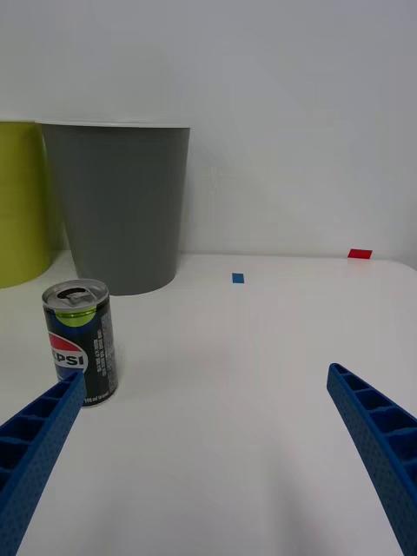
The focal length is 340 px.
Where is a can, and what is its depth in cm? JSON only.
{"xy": [80, 341], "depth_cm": 27.0}
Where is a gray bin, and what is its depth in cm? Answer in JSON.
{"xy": [122, 208], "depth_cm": 42.9}
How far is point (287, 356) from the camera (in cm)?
37.8
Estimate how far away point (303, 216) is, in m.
0.626
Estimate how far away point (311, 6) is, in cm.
48.4
